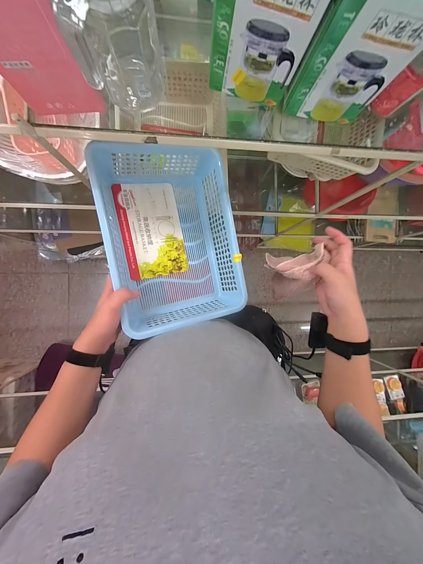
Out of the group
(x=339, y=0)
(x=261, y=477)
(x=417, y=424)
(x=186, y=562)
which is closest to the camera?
(x=186, y=562)

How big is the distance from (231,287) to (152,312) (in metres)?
0.191

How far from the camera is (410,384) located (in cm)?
116.7

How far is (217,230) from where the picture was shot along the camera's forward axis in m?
0.490

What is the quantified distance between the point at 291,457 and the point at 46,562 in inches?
7.07

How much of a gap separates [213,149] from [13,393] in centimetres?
158.8

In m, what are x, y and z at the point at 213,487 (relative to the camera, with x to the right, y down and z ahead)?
(0.001, 0.157, 0.158)

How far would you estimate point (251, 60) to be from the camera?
28.8 cm

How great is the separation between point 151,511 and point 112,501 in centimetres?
3.1

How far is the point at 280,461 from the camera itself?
174 mm

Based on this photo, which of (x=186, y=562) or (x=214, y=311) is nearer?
(x=186, y=562)

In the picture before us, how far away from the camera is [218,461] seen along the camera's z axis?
17.5cm

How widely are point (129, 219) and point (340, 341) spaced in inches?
18.70

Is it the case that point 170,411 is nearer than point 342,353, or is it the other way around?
point 170,411

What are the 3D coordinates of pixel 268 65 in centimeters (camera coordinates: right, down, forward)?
(8.0, -30.3, 29.0)

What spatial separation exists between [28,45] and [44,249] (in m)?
1.384

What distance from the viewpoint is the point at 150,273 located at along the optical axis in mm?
466

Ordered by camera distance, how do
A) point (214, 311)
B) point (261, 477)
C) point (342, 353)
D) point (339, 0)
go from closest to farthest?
point (261, 477) → point (339, 0) → point (342, 353) → point (214, 311)

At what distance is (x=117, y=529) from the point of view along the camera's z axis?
13.9 cm

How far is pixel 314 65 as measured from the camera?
277 millimetres

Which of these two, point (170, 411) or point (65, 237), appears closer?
point (170, 411)

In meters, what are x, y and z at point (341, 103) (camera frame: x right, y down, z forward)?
(0.204, -0.281, 0.325)

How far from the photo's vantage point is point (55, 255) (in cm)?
136.3
